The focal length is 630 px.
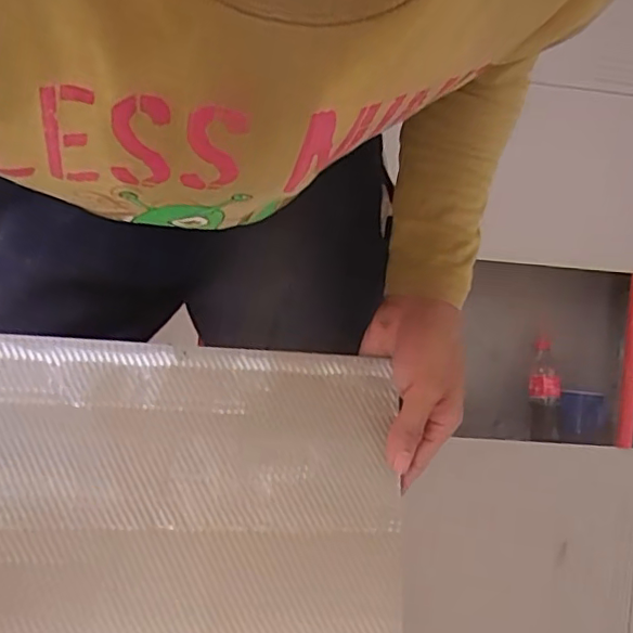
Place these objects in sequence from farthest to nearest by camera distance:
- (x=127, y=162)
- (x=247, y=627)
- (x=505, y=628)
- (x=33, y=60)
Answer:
(x=505, y=628)
(x=247, y=627)
(x=127, y=162)
(x=33, y=60)

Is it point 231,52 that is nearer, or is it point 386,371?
point 231,52

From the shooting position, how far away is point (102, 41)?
0.204m

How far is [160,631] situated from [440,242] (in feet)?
1.039

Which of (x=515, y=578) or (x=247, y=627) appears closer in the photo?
(x=247, y=627)

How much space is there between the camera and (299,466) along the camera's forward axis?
0.429m

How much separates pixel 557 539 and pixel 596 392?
10.32 inches

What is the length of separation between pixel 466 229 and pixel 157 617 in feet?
1.092

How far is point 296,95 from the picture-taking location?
0.764 feet

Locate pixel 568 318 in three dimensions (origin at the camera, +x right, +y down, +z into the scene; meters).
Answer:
(0.472, 0.003, 1.179)

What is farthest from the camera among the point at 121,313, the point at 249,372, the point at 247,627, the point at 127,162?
the point at 121,313

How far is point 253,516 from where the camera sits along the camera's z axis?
41.5 cm

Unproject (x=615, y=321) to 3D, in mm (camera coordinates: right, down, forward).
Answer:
(558, 9, 1176)

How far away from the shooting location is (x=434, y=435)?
0.439 meters

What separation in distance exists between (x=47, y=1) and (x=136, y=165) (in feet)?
0.240

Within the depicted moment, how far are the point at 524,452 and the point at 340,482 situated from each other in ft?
2.604

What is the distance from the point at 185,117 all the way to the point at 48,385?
258mm

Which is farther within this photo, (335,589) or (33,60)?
(335,589)

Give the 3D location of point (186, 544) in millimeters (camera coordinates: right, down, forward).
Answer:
(-83, 146, 403)

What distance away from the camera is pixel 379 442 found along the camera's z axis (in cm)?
44.1

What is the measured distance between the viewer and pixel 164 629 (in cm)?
38.9

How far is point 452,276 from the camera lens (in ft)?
1.490

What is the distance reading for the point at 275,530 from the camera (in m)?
0.415
